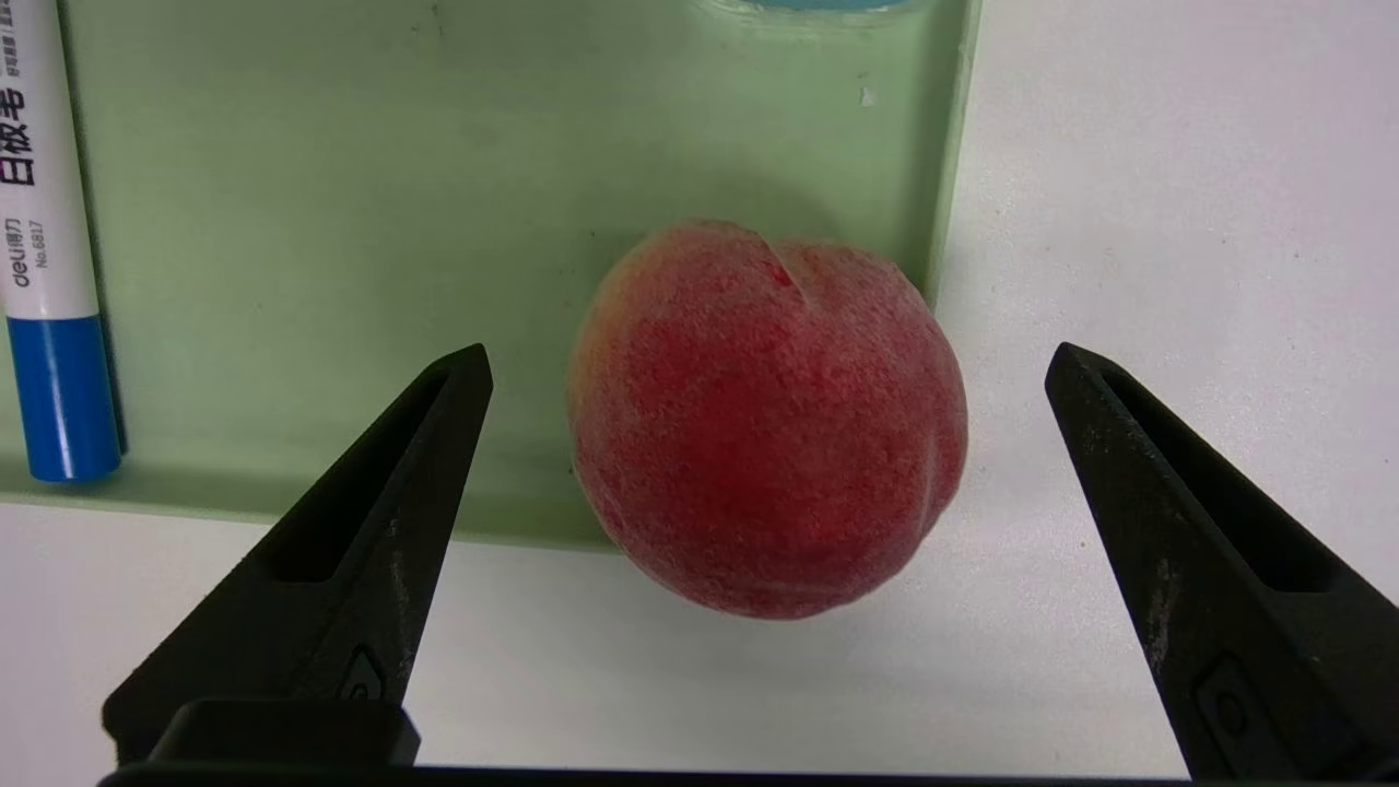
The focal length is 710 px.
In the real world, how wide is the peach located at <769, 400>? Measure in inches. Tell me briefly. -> For the peach located at <769, 400>, the width is 2.7 inches.
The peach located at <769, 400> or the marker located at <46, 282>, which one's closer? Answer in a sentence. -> Weighing the marker located at <46, 282> against the peach located at <769, 400> for camera distance, the nearer is the peach.
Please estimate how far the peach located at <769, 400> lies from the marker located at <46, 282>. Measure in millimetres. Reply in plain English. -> Straight-line distance, the peach located at <769, 400> to the marker located at <46, 282>: 159 millimetres.
